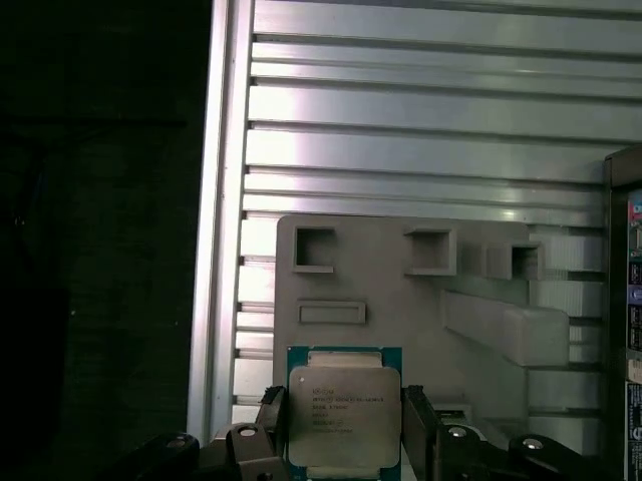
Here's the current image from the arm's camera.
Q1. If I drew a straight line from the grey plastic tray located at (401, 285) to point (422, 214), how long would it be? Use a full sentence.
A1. Measured point to point, the grey plastic tray located at (401, 285) and point (422, 214) are 65 mm apart.

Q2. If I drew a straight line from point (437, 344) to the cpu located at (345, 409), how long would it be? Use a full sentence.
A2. Measured point to point, point (437, 344) and the cpu located at (345, 409) are 209 mm apart.

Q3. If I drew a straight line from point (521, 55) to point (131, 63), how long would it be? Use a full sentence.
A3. Measured point to point, point (521, 55) and point (131, 63) are 1177 mm apart.

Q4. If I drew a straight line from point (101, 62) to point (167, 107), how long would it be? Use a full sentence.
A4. Measured point to point, point (101, 62) and point (167, 107) are 248 mm apart.

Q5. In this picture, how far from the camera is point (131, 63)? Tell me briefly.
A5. Point (131, 63) lies at roughly 1182 mm from the camera.

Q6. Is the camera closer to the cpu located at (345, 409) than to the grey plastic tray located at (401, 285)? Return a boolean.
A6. true

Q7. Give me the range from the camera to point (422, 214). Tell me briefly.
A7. Along the camera's viewing axis, point (422, 214) is 348 mm out.

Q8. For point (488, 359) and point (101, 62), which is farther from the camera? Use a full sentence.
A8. Of the two, point (488, 359) and point (101, 62), the farther is point (101, 62).

